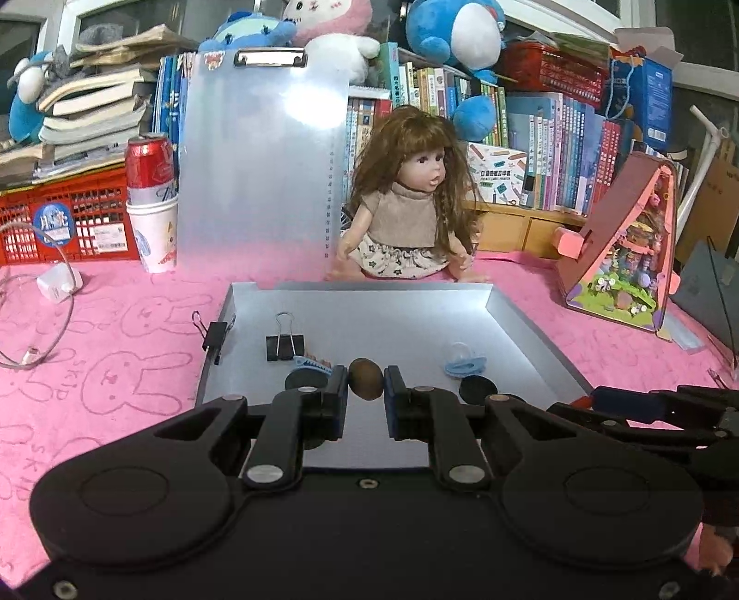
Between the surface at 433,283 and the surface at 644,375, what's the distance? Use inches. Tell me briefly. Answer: ~11.6 inches
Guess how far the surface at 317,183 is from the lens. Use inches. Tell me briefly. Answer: 16.8 inches, roughly.
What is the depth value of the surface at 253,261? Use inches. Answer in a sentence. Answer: I'd estimate 17.0 inches.
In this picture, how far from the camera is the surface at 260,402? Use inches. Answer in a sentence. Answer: The depth is 9.5 inches.
